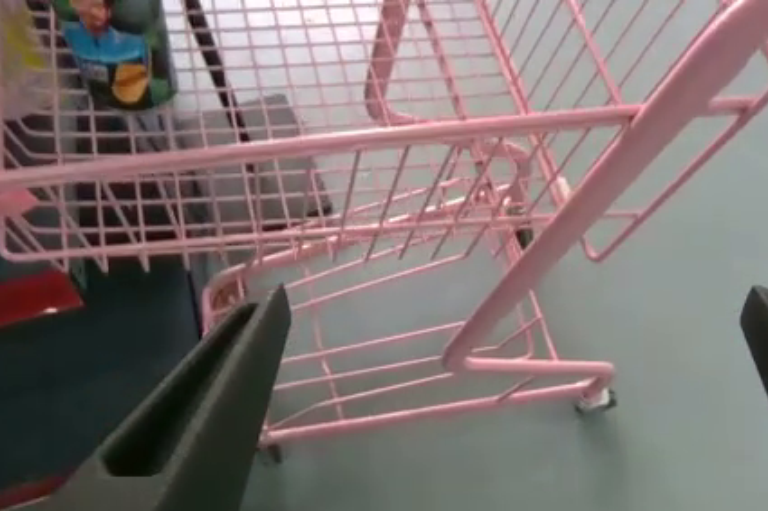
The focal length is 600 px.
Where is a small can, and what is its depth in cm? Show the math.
Location: (114, 29)
Endpoints: (76, 59), (166, 43)
Span in the image = √((166 − 76)² + (59 − 43)²) = 91 px
Actual span ≈ 6.0 cm
Depth = focal length × actual span ÷ span in the image = 600 × 6.0 ÷ 91 = 39.6 cm
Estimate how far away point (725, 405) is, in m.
1.11
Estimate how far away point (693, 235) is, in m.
1.25
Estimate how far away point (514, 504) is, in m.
0.99
